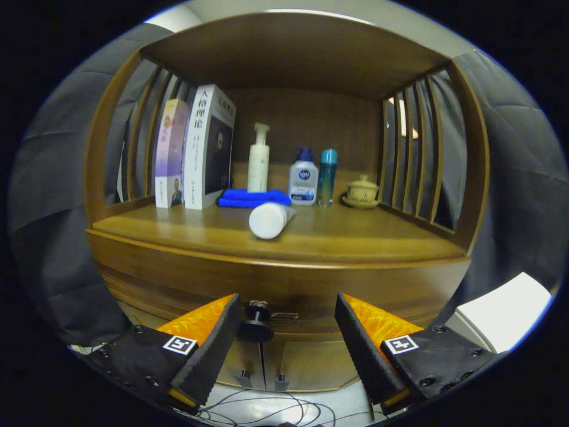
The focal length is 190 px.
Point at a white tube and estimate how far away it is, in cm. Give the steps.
Pixel: (269, 220)
Edge pixels: (254, 208), (283, 229)
Span in the image = √((283 − 254)² + (229 − 208)²) = 36 px
Real span ≈ 3.6 cm
Distance from the camera = focal length × real span / span in the image = 190 × 3.6 / 36 = 19.0 cm
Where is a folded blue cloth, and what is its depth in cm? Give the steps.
Pixel: (252, 197)
Edge pixels: (220, 197), (290, 200)
Span in the image = √((290 − 220)² + (200 − 197)²) = 70 px
Real span ≈ 12.6 cm
Distance from the camera = focal length × real span / span in the image = 190 × 12.6 / 70 = 34.2 cm
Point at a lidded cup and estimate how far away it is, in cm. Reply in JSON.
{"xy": [362, 191], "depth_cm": 38.6}
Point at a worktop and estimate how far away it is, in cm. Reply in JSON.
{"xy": [335, 237], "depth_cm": 21.6}
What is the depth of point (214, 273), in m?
0.161
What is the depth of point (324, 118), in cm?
43.4
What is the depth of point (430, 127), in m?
0.246
